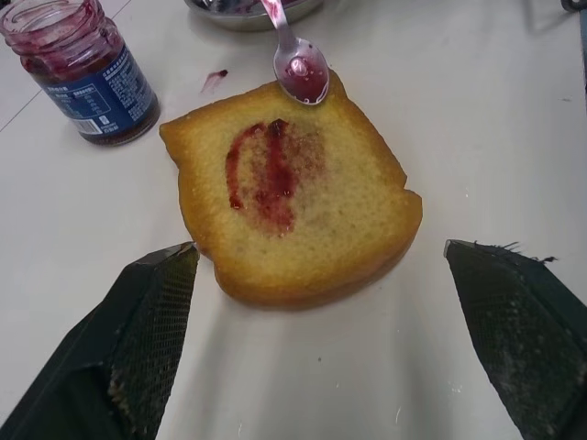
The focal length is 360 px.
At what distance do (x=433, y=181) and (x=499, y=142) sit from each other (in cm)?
4.6

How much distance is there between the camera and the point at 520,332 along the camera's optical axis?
70 millimetres

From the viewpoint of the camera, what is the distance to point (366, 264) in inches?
5.90

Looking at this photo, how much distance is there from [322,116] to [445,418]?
151 millimetres

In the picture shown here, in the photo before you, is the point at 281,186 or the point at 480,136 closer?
the point at 281,186

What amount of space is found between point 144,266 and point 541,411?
82 millimetres

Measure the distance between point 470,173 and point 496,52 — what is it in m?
0.109

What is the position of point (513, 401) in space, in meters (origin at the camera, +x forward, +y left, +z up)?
(0.074, -0.046, -0.036)

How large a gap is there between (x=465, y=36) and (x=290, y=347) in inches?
9.60

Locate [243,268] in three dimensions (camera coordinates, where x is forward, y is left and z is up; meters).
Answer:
(0.154, 0.021, -0.018)

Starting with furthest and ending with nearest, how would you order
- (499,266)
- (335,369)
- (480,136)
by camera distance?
(480,136)
(335,369)
(499,266)

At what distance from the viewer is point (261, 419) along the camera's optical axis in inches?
5.59

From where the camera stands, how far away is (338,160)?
0.583 feet

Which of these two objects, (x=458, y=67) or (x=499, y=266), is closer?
(x=499, y=266)

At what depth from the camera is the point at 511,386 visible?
2.93 inches

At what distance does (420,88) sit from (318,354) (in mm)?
177

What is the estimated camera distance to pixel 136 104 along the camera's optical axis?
232 millimetres

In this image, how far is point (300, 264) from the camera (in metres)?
0.151

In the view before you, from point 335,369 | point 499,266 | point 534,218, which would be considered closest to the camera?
point 499,266

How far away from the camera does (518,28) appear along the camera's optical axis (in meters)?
0.246

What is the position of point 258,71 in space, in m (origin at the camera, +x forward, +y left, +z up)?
(0.264, 0.026, 0.114)

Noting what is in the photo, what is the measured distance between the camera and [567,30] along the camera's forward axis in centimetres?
23.9
